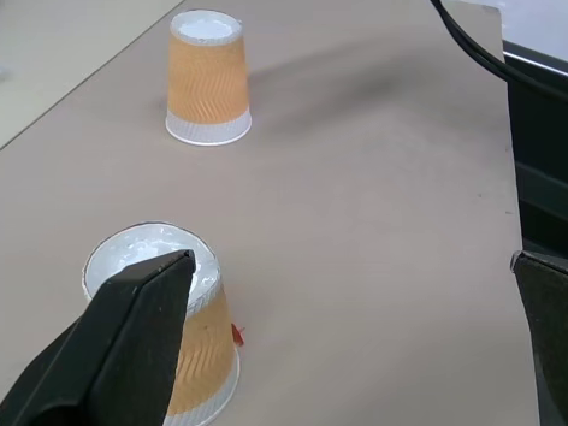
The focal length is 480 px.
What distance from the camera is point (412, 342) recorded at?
26.8 centimetres

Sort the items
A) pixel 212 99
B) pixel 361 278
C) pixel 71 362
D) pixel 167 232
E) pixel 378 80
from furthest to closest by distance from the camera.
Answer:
pixel 378 80 → pixel 212 99 → pixel 361 278 → pixel 167 232 → pixel 71 362

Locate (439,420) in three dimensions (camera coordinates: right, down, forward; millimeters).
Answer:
(80, 107, 235)

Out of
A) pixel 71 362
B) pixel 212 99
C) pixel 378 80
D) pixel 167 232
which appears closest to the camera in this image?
pixel 71 362

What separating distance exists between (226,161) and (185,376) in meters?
0.204

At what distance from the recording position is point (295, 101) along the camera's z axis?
448 millimetres

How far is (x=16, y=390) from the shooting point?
62mm

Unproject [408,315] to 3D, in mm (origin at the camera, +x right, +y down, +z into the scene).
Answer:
(75, 62, 282)

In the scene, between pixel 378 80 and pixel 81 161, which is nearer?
pixel 81 161

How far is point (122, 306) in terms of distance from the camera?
0.241 ft

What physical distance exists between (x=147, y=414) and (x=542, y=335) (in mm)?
73

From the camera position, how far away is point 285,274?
0.983 ft

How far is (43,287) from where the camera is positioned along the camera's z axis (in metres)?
0.282

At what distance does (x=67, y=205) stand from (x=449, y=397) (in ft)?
0.887

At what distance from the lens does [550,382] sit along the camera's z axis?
86 millimetres

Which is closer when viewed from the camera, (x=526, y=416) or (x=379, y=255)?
(x=526, y=416)

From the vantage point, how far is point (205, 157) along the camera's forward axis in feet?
1.245

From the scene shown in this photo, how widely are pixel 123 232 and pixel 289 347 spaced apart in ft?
0.371

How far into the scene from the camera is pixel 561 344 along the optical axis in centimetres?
8.1

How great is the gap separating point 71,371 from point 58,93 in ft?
1.379

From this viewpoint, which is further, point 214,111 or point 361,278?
point 214,111

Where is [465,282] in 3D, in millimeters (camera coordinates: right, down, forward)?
(118, 45, 303)

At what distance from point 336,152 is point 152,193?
0.151 m
